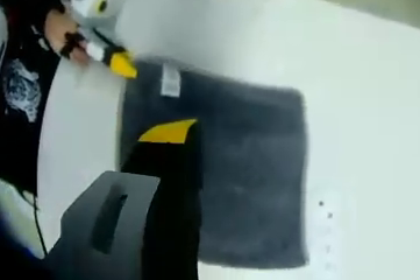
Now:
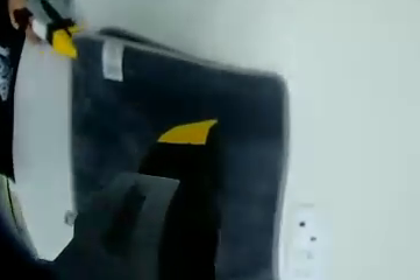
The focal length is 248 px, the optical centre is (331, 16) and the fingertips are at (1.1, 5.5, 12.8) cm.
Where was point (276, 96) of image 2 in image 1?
[296, 107]
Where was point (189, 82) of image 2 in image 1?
[227, 95]
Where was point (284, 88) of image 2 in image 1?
[302, 100]
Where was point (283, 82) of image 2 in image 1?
[301, 96]
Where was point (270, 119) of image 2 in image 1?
[293, 123]
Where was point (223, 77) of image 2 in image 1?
[252, 93]
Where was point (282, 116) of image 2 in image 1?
[301, 123]
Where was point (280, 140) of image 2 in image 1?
[301, 144]
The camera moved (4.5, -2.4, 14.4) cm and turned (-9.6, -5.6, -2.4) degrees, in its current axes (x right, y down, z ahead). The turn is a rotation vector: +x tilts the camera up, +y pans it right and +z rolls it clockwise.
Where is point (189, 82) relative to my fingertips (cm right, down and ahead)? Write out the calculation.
Match in image 1: (227, 95)
Lens distortion: too large to triangulate
Depth by eye: about 28.5 cm
Right of the camera: about -19.1 cm
Down from the camera: about 8.8 cm
From the fingertips = (right, down, depth) - fingertips = (-19.1, 8.8, 28.5) - (1.1, 5.5, 12.8) = (-20.2, 3.3, 15.7) cm
Between the fingers? no
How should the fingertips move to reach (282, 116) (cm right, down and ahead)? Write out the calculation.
Match in image 1: (301, 123)
Lens distortion: small
Corrected for the turn = (301, 123) rotated by (9.6, 5.6, 2.4) degrees = (323, 75)
Shift in x = 323 - 282 = 41 px
Pixels from centre = 323 - 331 = -8 px
Depth = (focal length * move right - pixels from centre * move ahead) / shift = (248 * 4.5 - (-8) * 14.4) / 41 = (1116 - (-115.2)) / 41 = 1231.2 / 41 = 30.0 cm
Right of the camera: about -6.4 cm
Down from the camera: about 12.9 cm
From the fingertips = (right, down, depth) - fingertips = (-6.4, 12.9, 30.0) - (1.1, 5.5, 12.8) = (-7.5, 7.4, 17.2) cm
Between the fingers? no
